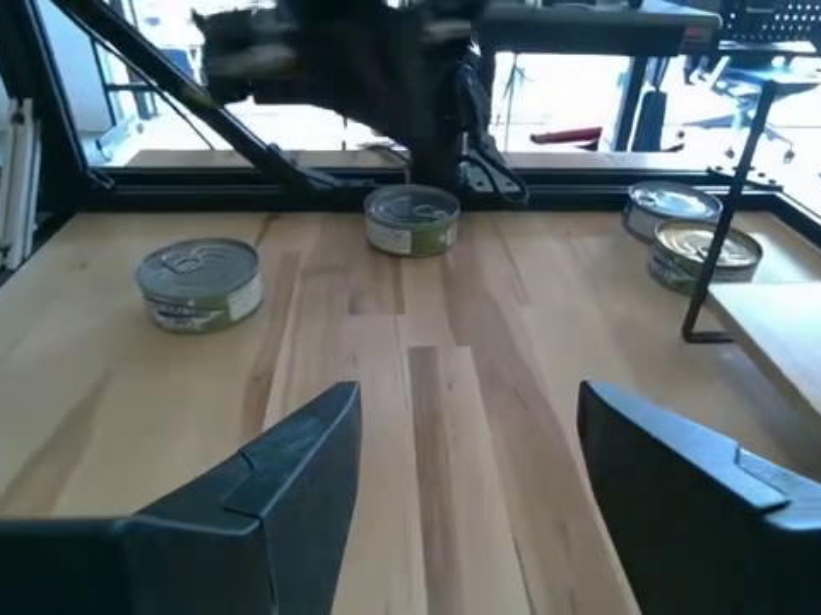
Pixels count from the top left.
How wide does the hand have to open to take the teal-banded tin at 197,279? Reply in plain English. Maybe 81 millimeters.
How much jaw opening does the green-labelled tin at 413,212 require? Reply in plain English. That'd be about 79 millimeters.
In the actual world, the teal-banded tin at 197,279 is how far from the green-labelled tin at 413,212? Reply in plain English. Just about 192 millimeters.
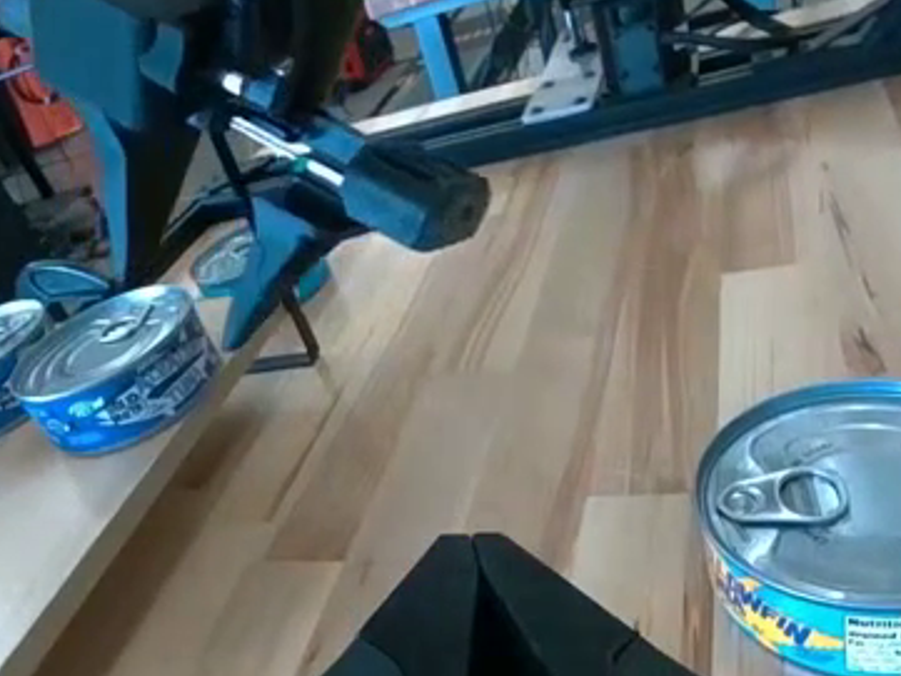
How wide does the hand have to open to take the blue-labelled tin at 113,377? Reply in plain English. Maybe 79 millimeters.
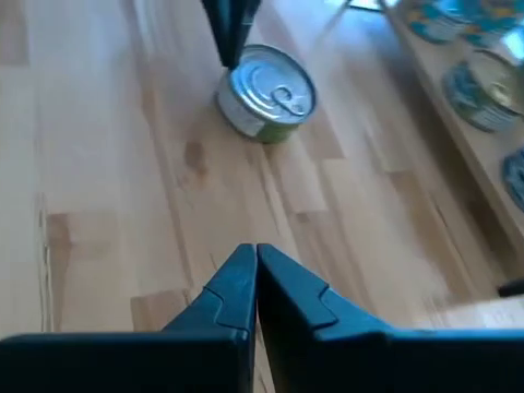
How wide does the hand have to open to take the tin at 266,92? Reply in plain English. Maybe 74 millimeters.
